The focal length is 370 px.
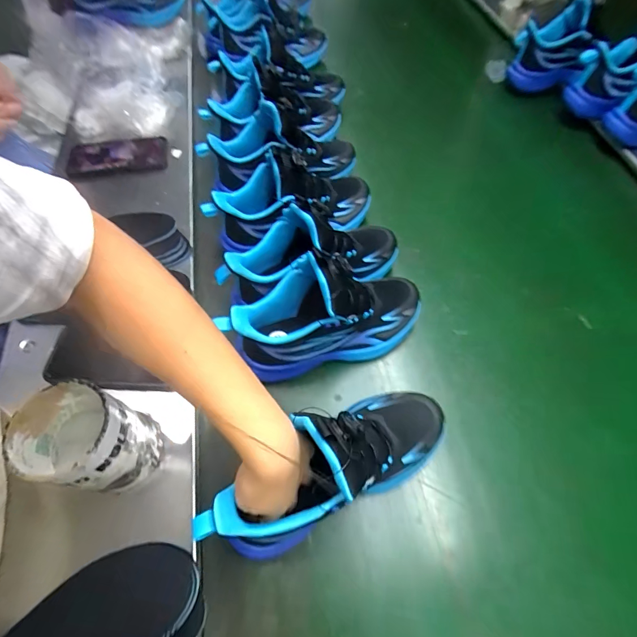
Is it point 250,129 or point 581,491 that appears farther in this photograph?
point 250,129

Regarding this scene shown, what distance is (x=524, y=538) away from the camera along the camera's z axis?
0.389 meters

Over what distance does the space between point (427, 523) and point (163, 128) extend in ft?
2.546

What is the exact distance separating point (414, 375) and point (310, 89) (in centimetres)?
59.6

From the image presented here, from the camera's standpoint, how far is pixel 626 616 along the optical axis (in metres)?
0.360

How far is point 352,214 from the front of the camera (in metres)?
0.582

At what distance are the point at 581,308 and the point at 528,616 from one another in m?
0.396

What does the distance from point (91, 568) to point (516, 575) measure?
39.9cm

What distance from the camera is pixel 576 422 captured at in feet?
1.477

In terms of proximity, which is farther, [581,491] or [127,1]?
[127,1]

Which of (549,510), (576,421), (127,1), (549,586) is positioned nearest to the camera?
(549,586)

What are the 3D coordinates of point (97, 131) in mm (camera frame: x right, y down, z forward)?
(-432, -364, 715)

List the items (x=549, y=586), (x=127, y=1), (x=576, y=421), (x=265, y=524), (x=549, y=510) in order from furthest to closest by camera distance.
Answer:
(x=127, y=1) > (x=576, y=421) > (x=549, y=510) > (x=549, y=586) > (x=265, y=524)

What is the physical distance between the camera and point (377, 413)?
392mm

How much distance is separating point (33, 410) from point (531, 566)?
0.501 meters

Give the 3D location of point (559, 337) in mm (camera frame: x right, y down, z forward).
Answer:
(333, 26, 507)

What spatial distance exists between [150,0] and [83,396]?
2.877 feet

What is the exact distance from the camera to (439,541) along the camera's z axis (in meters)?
0.382

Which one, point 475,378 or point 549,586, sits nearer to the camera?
point 549,586

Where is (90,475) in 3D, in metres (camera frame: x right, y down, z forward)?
(-0.193, 0.133, 0.311)

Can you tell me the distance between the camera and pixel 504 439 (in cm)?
44.1

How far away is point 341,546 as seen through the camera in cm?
38.4

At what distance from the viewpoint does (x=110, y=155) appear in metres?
0.660
